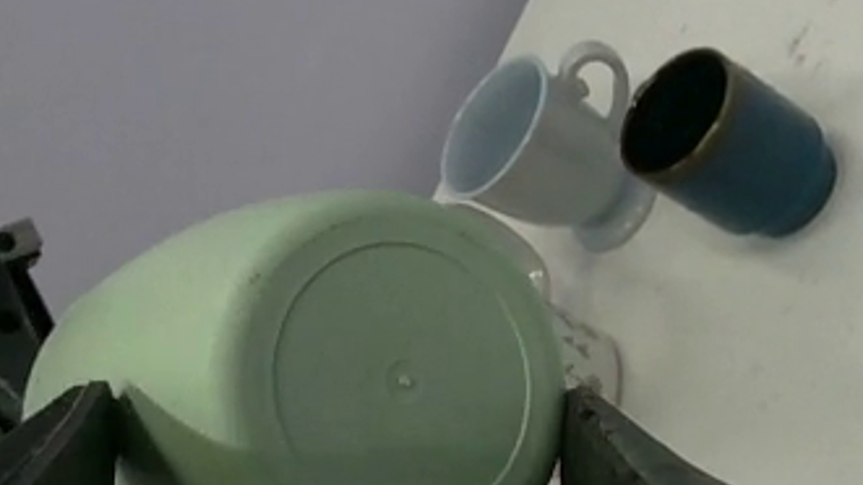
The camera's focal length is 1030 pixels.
- How far from the tips of my gripper is the dark blue mug near 749,189?
- About 34.5 cm
- What's the distance between the gripper's fingertips and the pale green tumbler near 332,363?
- About 2.0 cm
